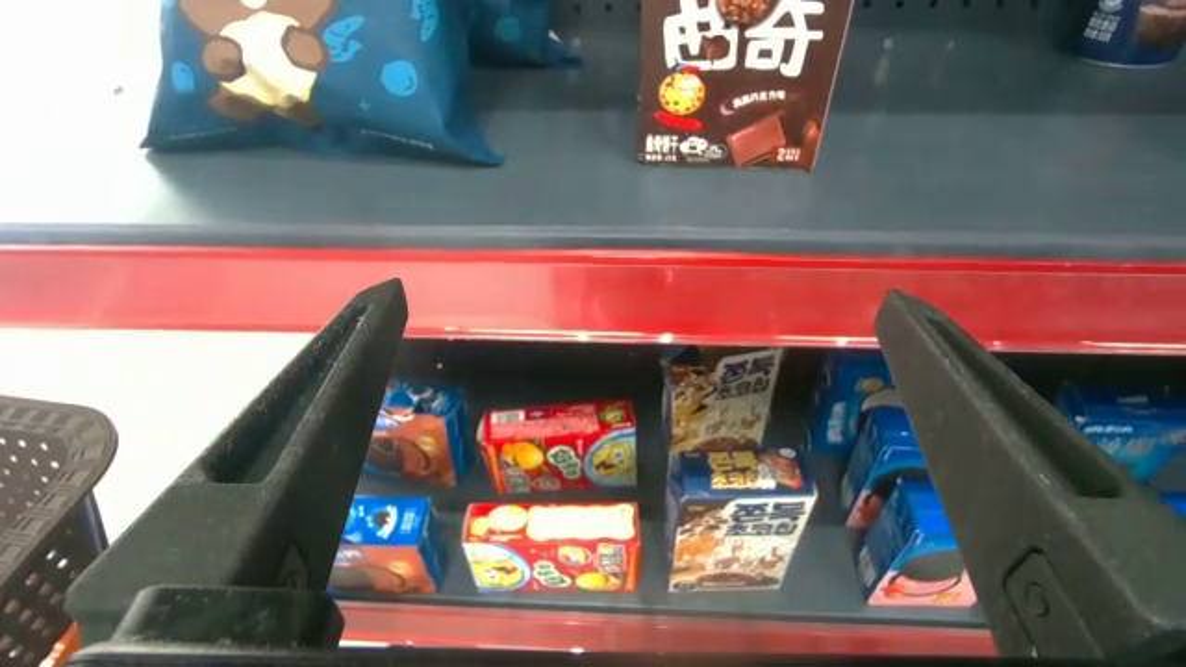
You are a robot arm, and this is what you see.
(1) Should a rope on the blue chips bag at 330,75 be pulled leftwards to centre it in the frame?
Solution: no
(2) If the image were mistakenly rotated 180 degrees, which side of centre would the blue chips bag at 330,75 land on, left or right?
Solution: right
